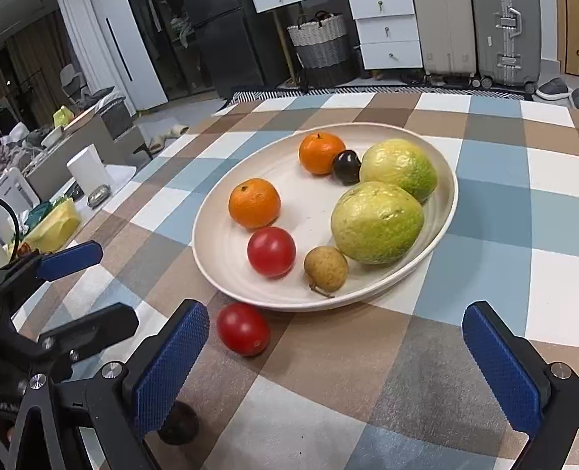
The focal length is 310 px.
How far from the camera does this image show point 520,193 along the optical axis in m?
0.205

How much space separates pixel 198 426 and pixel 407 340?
5.49 inches

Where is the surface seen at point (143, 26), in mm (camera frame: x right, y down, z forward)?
(-1643, -2122, 2447)

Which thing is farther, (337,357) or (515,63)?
(515,63)

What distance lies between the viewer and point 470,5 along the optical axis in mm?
1103

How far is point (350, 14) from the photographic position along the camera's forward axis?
1743 mm

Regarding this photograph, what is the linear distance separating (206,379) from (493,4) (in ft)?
6.158

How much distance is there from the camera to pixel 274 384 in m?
0.172

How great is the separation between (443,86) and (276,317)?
1866 millimetres

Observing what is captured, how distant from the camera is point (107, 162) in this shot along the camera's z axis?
4.434 feet

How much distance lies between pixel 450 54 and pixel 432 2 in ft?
1.114

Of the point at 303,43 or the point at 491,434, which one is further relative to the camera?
the point at 303,43

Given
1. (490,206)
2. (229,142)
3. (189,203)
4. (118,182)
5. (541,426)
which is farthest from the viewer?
(118,182)

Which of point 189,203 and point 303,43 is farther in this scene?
point 303,43

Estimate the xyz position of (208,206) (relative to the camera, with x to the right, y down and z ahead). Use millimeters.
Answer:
(-75, -25, 278)

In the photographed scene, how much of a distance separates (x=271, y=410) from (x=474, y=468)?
11.6cm

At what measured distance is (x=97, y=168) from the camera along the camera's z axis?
0.752 metres

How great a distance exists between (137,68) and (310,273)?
379.3cm

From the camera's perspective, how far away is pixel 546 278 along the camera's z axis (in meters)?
0.149

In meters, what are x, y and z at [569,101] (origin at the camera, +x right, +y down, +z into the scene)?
(1.477, -0.716, 1.026)

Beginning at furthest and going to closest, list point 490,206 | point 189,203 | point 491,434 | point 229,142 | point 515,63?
point 515,63 → point 229,142 → point 189,203 → point 490,206 → point 491,434

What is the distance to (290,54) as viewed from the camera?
2.079m

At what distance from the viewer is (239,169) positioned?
30.7 centimetres
